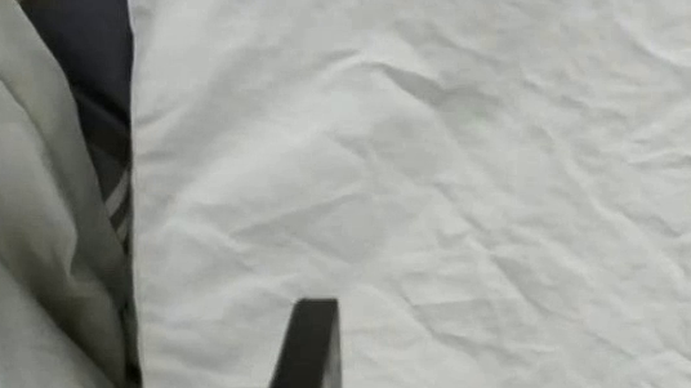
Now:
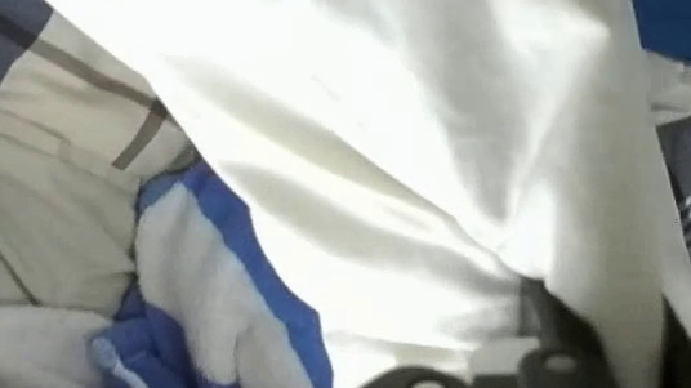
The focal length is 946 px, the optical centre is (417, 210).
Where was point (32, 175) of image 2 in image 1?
out of view
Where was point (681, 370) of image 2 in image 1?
on the gripper
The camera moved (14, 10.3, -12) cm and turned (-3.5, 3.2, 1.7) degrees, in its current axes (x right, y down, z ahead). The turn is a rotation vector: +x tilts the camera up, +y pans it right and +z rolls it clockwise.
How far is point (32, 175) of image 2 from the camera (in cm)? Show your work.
Same point in image 1: out of view, so can't triangulate
Depth by eye ~ 49.3 cm
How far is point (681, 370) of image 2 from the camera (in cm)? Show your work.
Same point in image 1: it moves with the camera, so can't triangulate
Depth by eye ~ 12.9 cm
